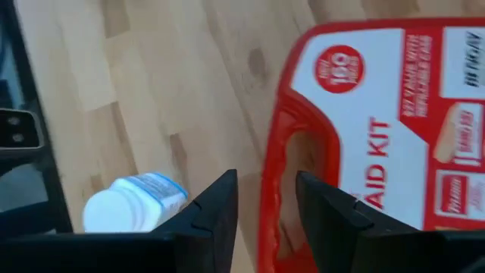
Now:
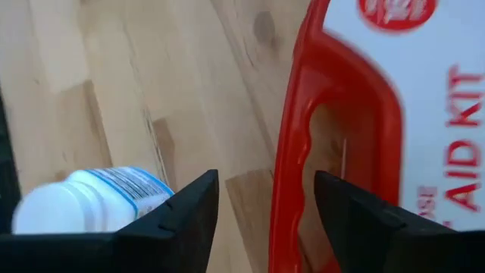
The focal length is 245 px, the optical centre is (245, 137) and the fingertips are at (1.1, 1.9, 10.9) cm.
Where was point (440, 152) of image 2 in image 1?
[363, 171]
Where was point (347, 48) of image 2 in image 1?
[307, 102]
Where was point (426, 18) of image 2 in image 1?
[357, 85]
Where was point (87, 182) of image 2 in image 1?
[129, 188]
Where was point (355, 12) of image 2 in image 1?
[312, 78]
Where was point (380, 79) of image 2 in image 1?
[327, 123]
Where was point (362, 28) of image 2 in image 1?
[317, 89]
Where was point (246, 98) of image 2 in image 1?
[242, 117]
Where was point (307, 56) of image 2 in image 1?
[282, 104]
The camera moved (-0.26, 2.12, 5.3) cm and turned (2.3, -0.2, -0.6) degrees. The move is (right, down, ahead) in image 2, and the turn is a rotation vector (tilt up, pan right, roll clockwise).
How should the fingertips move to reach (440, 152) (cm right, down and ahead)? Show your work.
In image 1: (363, 171)
Lens distortion: small
With the camera's turn undone = (363, 171) rotated by (-2.3, 0.2, 0.6) degrees = (364, 182)
Disparity in x = 364 - 440 = -76 px
Pixels from centre = 364 - 245 = 119 px
Depth = (focal length * move right - pixels from centre * move ahead) / disparity = (245 * (-0.26) - 119 * 5.3) / (-76) = (-63.7 - 630.7) / (-76) = -694.4 / (-76) = 9.1 cm
Right of the camera = (x - centre x) * depth / focal length = (440 - 245) * 9.1 / 245 = 7.2 cm
Down from the camera = (y - centre y) * depth / focal length = (152 - 137) * 9.1 / 245 = 0.6 cm
Offset = (right, down, depth) - fingertips = (7.2, 0.6, 9.1) - (1.1, 1.9, 10.9) = (6.1, -1.3, -1.8) cm
Would the fingertips close on that exact spot? no
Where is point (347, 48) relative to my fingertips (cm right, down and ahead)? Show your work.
In image 1: (307, 102)
Lens distortion: small
With the camera's turn undone = (307, 102) rotated by (-2.3, 0.2, 0.6) degrees = (308, 113)
Disparity in y = 113 - 48 = 65 px
Pixels from centre = 113 - 137 = -24 px
Depth = (focal length * move down - pixels from centre * move ahead) / disparity = (245 * 2.12 - (-24) * 5.3) / 65 = (519.4 - (-127.2)) / 65 = 646.6 / 65 = 9.9 cm
Right of the camera = (x - centre x) * depth / focal length = (347 - 245) * 9.9 / 245 = 4.1 cm
Down from the camera = (y - centre y) * depth / focal length = (48 - 137) * 9.9 / 245 = -3.6 cm
Offset = (right, down, depth) - fingertips = (4.1, -3.6, 9.9) - (1.1, 1.9, 10.9) = (3.0, -5.5, -1.0) cm
Would the fingertips close on that exact spot? no
